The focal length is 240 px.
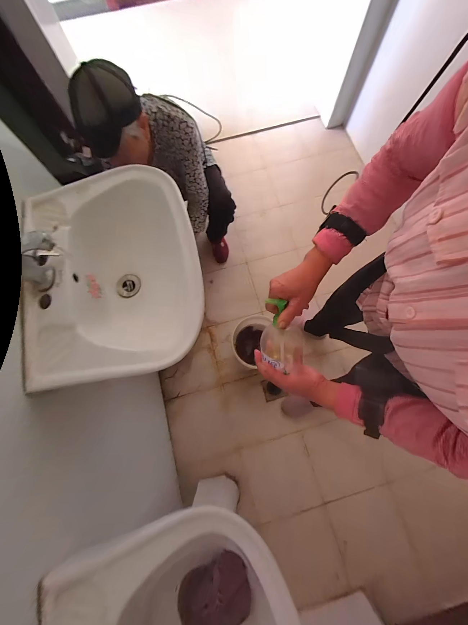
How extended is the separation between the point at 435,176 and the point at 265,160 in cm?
162.6

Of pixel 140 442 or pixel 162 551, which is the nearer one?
pixel 162 551

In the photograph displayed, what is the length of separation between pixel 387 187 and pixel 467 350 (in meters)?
0.258

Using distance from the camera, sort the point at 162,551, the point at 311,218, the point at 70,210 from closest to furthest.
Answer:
1. the point at 162,551
2. the point at 70,210
3. the point at 311,218

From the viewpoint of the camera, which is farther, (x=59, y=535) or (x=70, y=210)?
(x=59, y=535)

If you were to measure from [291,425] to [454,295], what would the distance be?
1.127 meters

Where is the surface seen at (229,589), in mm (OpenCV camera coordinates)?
(-7, 481, 410)

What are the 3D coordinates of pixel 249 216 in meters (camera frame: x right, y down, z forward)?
(0.098, -0.595, 1.468)

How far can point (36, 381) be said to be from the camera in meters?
0.441

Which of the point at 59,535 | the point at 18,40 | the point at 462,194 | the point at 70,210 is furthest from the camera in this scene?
the point at 18,40

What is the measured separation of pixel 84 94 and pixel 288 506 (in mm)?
1532

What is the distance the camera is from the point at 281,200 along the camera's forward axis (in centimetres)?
151.5

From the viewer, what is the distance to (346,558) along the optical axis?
1021mm

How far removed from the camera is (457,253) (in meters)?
0.189

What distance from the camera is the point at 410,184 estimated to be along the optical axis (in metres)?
0.340

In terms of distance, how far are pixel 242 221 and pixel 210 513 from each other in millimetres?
1385

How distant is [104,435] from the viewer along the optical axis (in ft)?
3.331

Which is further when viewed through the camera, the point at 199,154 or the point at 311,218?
the point at 311,218

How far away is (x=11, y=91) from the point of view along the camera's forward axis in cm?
103.0

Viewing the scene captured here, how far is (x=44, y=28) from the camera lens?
0.919 metres

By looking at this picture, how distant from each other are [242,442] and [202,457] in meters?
0.196

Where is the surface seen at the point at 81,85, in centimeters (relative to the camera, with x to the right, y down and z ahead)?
(-34.2, -50.7, 52.8)

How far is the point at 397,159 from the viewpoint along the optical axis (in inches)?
12.48
